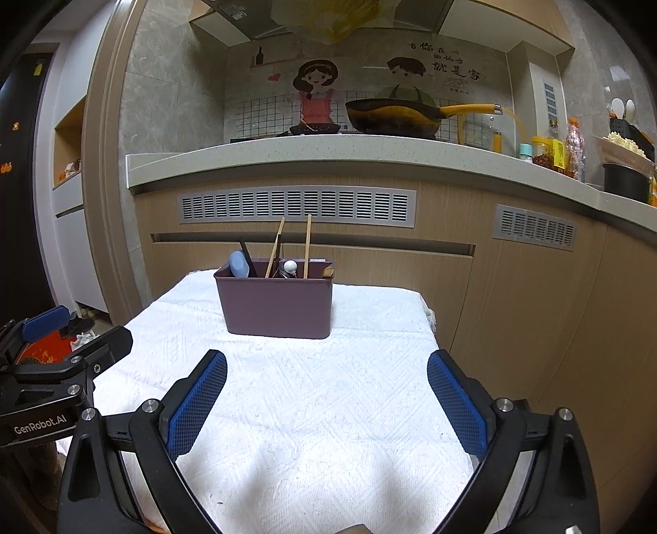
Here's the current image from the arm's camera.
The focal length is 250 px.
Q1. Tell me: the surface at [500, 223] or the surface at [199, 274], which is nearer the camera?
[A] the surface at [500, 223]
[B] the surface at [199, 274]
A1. A

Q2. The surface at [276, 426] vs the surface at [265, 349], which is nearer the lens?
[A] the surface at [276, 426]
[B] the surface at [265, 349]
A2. A

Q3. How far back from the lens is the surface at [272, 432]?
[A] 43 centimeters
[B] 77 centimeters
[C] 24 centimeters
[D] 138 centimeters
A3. C

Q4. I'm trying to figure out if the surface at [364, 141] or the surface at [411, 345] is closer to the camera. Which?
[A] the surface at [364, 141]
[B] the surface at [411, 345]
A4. B

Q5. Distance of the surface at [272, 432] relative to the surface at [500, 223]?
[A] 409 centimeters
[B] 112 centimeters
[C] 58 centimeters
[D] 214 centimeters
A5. C

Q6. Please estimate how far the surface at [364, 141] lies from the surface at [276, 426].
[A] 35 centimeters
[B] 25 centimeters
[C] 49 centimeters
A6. C

